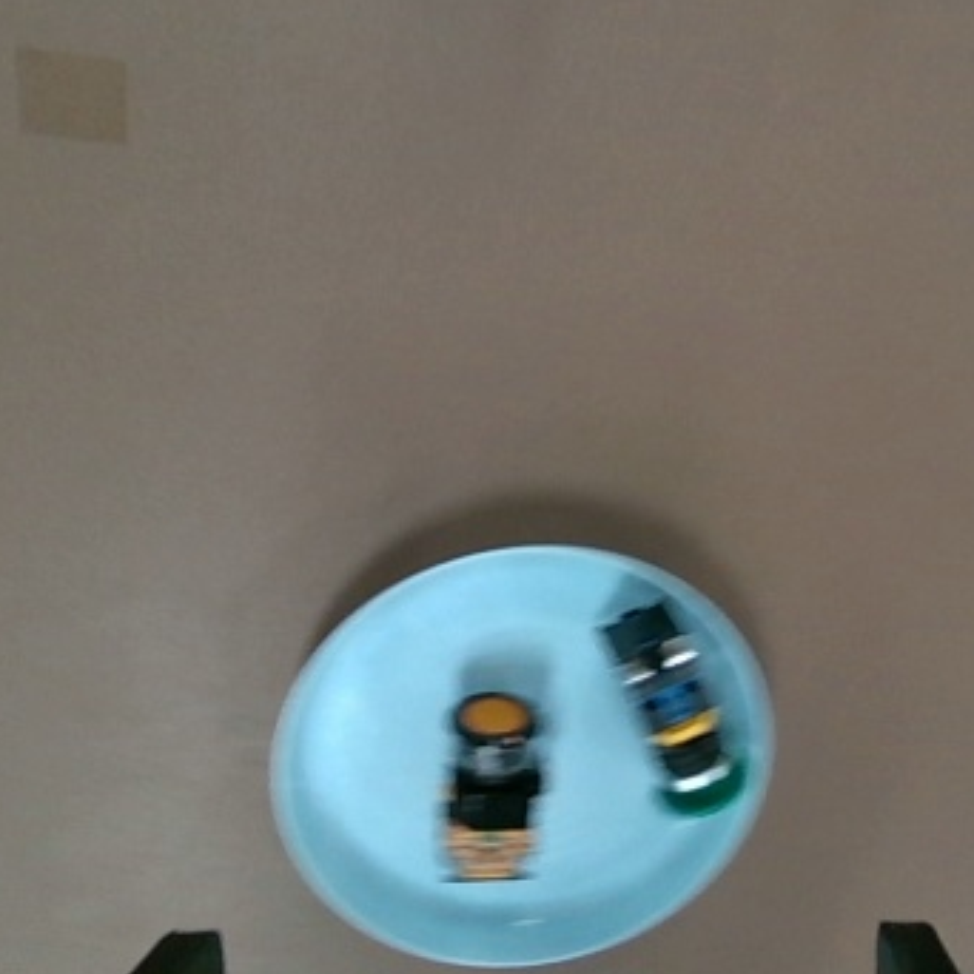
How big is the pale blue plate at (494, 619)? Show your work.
True size ≈ 18.8 cm
Opposite edges: (276, 818), (768, 695)
Size in pixels = √((768 − 276)² + (818 − 695)²) = 507 px
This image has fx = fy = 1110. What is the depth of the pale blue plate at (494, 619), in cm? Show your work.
Depth = focal length × true size ÷ size in pixels = 1110 × 18.8 ÷ 507 = 41.2 cm
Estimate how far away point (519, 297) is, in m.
0.371
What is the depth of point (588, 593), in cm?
41.1
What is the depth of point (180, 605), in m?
0.388
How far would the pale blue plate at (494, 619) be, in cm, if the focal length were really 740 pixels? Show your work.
Depth = focal length × true size ÷ size in pixels = 740 × 18.8 ÷ 507 = 27.4 cm
